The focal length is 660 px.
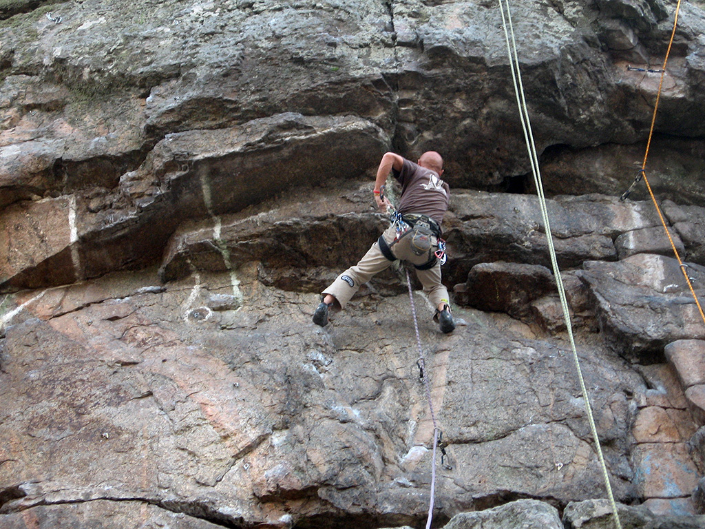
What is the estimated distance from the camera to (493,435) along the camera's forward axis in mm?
4922

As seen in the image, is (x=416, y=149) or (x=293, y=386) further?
(x=416, y=149)

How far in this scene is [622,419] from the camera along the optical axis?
16.6 ft

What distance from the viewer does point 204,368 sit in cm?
520

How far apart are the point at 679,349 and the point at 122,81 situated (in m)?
5.85

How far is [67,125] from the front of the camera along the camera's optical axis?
6.71 meters

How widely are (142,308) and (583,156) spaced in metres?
4.91

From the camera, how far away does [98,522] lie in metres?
4.10

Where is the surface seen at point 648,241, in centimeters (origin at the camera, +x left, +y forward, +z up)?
(-291, 646, 23)

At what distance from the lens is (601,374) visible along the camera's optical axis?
17.8 ft

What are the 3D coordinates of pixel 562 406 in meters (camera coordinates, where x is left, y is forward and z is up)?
(-1.63, 5.11, -1.10)

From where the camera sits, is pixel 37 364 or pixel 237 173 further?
pixel 237 173

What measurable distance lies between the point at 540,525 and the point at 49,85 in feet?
21.0

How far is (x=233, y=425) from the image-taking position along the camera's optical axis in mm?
4715

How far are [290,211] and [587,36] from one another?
3.63m

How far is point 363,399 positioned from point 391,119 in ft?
9.41

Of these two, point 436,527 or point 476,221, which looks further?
point 476,221

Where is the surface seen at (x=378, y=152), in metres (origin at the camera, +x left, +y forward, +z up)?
(-0.25, 6.41, 1.09)

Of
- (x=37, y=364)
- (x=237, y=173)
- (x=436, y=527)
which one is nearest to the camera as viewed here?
(x=436, y=527)

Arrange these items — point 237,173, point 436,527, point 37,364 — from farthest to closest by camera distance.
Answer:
point 237,173 > point 37,364 > point 436,527

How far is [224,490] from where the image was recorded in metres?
4.35

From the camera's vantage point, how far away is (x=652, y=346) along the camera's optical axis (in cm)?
550

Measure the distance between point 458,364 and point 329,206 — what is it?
6.44ft
